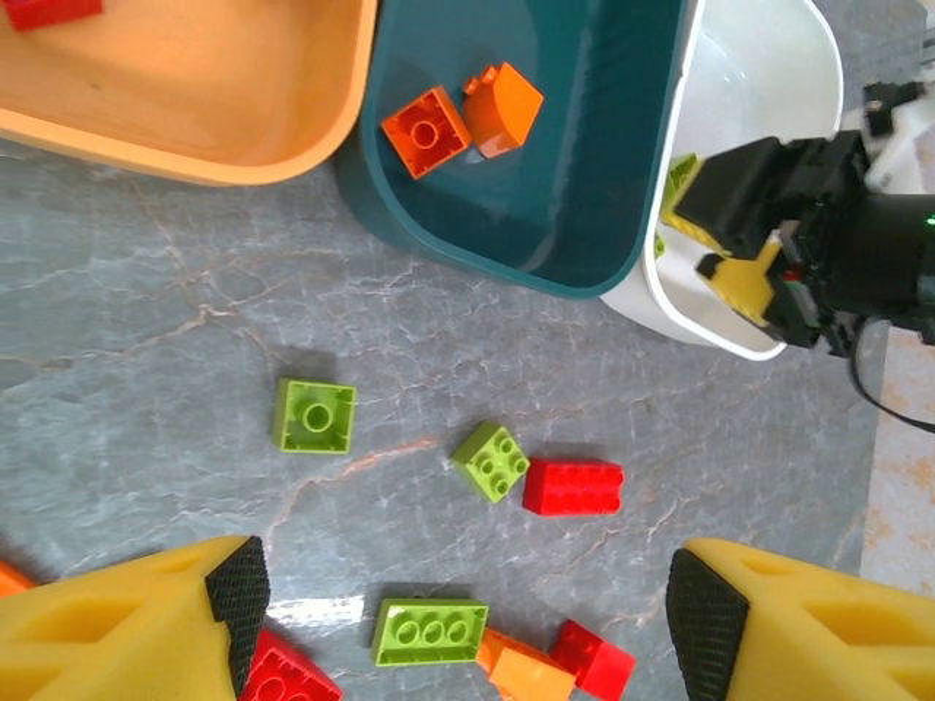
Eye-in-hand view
Suppose the red lego at (602, 668) leans over sideways onto the green brick at (420, 631). Which side of the red lego at (602, 668) should be propped, left or right, camera's view?
(A) left
(B) right
Answer:
(A) left
Which half of the photo should I crop off to keep the green lego at (313, 422), right or left?
(A) right
(B) left
Answer:
(A) right
Turn the image a quarter turn anticlockwise: which of the green lego at (313, 422) or the green brick at (420, 631) is then nearer the right-hand edge?
(A) the green brick
(B) the green lego
Answer:
(A) the green brick
To shift a zoomed-in viewing window from the red lego at (602, 668) over to the orange lego at (427, 132), would the window move right or left?
(A) right
(B) left
Answer:
(B) left
